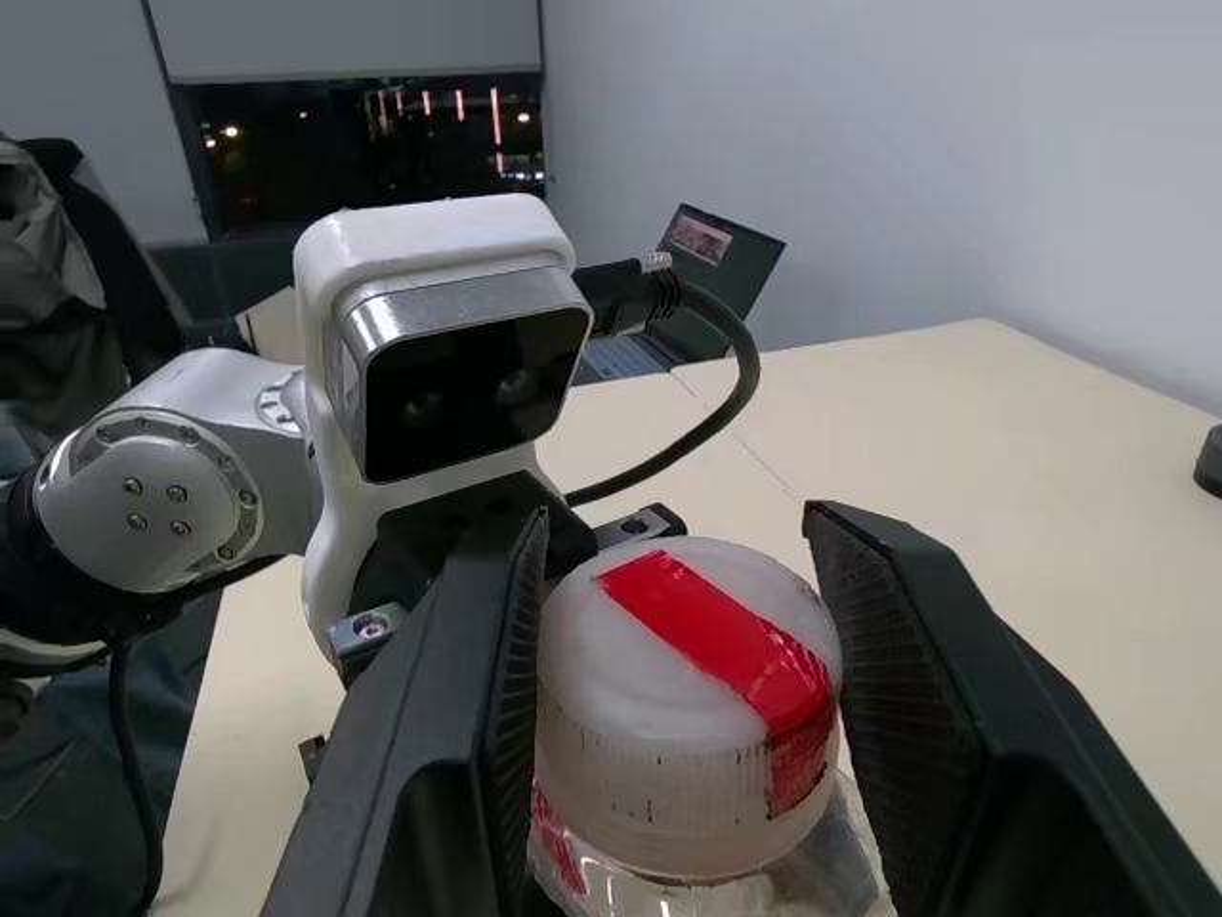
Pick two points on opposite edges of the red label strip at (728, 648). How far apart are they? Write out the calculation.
Actual size: about 3.0 cm
Opposite edges: (657, 553), (820, 769)
Size in the image = sqrt((820 - 657)^2 + (769 - 553)^2) = 271 px
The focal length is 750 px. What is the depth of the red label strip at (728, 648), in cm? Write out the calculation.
Depth = focal length * actual size / size in the image = 750 * 3.0 / 271 = 8.3 cm
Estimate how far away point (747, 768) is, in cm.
7.7
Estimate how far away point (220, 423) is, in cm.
20.4
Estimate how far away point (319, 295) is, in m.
0.110
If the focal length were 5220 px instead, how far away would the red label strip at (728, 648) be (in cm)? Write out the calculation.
Depth = focal length * actual size / size in the image = 5220 * 3.0 / 271 = 57.8 cm
